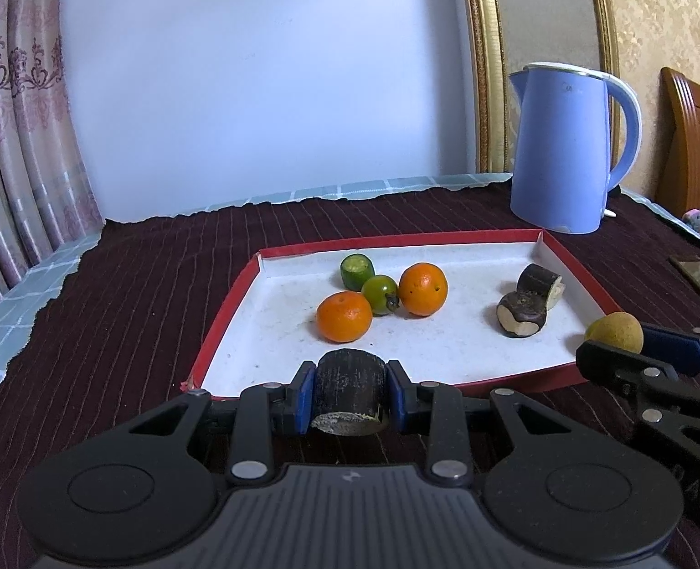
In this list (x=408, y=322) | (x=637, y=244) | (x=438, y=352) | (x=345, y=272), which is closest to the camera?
(x=438, y=352)

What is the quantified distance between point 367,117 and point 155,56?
0.647 metres

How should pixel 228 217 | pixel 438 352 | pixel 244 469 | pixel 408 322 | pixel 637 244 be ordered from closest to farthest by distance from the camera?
pixel 244 469, pixel 438 352, pixel 408 322, pixel 637 244, pixel 228 217

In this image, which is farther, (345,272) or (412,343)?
(345,272)

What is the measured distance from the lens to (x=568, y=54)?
0.544 metres

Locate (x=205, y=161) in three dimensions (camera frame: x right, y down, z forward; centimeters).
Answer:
(-41.2, -35.3, 87.0)

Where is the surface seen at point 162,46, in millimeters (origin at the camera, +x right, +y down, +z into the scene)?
(-528, -671, 676)

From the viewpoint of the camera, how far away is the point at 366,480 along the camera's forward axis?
0.057 m

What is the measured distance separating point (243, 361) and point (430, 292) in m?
0.160

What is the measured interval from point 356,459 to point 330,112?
81.3 centimetres

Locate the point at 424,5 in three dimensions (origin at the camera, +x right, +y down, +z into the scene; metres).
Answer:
(0.181, -0.681, 0.611)

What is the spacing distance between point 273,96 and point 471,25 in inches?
20.41

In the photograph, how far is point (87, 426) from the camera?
0.663 ft

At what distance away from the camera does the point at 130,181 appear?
90.0cm

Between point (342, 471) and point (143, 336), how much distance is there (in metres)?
0.321

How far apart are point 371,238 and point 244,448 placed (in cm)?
29.4

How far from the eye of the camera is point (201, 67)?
0.720 m

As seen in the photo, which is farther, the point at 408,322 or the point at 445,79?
the point at 445,79

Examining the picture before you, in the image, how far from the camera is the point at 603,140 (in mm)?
343

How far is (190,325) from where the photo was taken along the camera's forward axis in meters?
0.312

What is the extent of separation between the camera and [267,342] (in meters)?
0.279

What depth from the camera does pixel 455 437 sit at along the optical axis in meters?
0.071
